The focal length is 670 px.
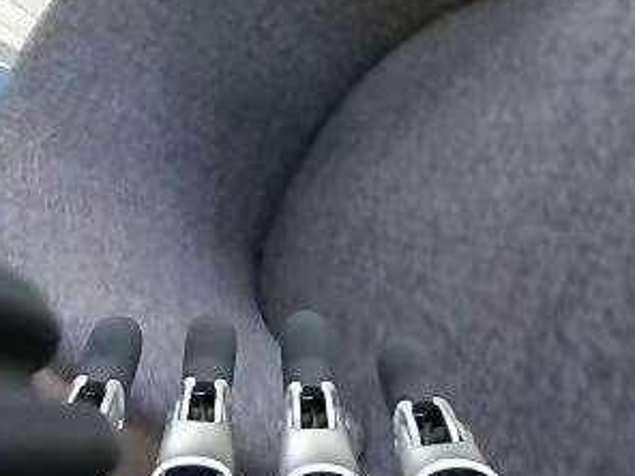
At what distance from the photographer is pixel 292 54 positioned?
32.90 inches

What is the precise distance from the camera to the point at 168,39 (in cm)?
79.4

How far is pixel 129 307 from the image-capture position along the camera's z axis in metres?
0.50

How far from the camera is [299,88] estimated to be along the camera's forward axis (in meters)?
0.85

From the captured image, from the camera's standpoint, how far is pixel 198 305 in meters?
0.55

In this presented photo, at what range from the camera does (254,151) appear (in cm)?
83.2

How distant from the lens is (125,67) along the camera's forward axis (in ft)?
2.55

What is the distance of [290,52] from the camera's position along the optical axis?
2.738 feet

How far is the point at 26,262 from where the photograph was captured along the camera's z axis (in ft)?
1.72
